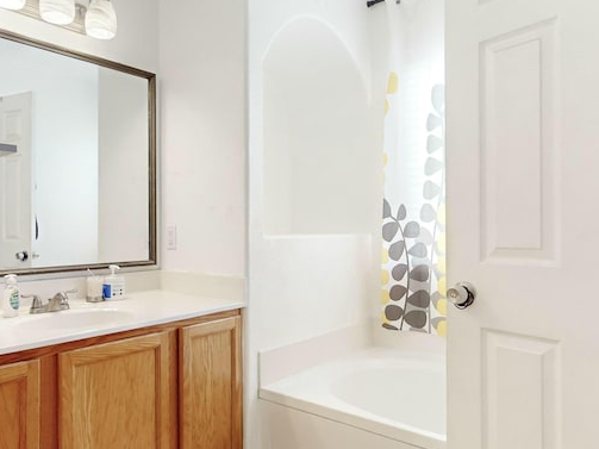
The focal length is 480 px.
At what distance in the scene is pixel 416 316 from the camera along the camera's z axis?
2623mm

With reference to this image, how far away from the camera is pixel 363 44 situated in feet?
9.21

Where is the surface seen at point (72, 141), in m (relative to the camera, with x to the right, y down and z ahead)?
(-1.02, -0.37, 2.08)

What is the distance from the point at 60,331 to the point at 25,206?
687 millimetres

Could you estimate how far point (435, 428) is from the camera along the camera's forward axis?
7.77ft

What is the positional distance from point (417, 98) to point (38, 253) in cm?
204

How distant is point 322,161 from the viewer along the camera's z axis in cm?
299

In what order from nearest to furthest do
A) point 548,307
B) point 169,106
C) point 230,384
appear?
1. point 548,307
2. point 230,384
3. point 169,106

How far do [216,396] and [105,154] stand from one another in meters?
1.21

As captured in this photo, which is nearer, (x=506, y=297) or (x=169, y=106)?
(x=506, y=297)

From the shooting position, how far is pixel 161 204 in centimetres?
237

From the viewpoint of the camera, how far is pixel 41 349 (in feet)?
4.50

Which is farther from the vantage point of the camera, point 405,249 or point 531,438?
point 405,249

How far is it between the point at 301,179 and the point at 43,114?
1.57 metres

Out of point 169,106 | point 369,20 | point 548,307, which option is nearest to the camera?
point 548,307

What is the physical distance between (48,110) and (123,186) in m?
0.46

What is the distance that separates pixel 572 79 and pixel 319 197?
1.87 metres

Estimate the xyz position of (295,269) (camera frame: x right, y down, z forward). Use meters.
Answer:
(-0.02, 0.22, 2.33)

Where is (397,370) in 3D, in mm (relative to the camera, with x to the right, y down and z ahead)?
(507, 766, 2519)

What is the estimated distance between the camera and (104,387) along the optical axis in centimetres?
153

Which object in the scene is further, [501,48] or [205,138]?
[205,138]

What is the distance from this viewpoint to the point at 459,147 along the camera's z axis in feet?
4.69

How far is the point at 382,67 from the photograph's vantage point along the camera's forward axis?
9.19 feet
